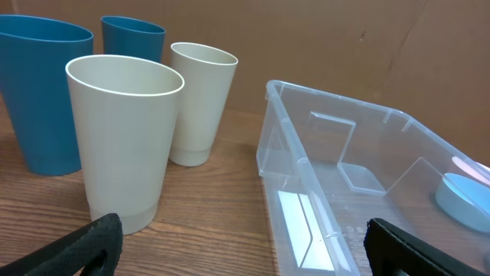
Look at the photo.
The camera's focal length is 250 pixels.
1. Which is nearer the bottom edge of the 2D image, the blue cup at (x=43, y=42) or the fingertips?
the fingertips
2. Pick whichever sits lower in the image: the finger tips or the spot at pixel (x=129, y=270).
the spot at pixel (x=129, y=270)
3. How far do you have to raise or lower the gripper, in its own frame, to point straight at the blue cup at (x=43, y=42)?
5.3 cm up
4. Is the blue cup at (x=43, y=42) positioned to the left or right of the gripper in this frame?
left
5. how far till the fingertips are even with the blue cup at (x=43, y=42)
16.5 cm
